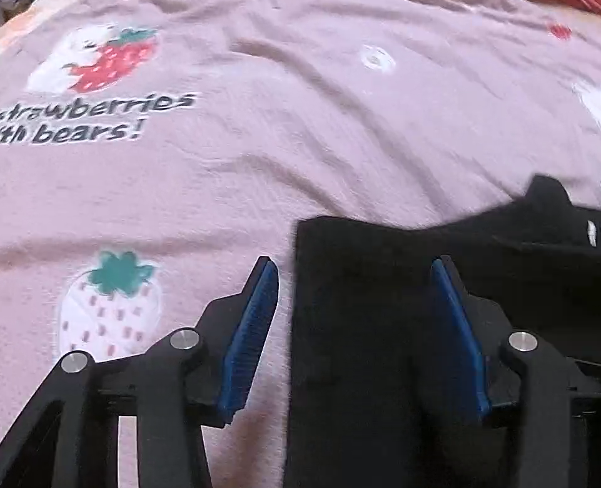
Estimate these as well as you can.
Between the pink strawberry bedsheet at x=226, y=164 and point x=563, y=270, what's the distance?
It comes to 19.8cm.

In terms of distance to the camera, which is greater: point x=62, y=251 or the black garment at x=571, y=307?
Point x=62, y=251 is farther.

Tell me how far into the scene the pink strawberry bedsheet at x=226, y=164 sits, measured from the camera.
Maybe 23.0cm.

Can you tell how much farther the camera is from point x=349, y=139 than from point x=363, y=380?
I'd say 8.9cm.

Which is further off, point x=563, y=270 or point x=89, y=216?
Point x=89, y=216 is further away.

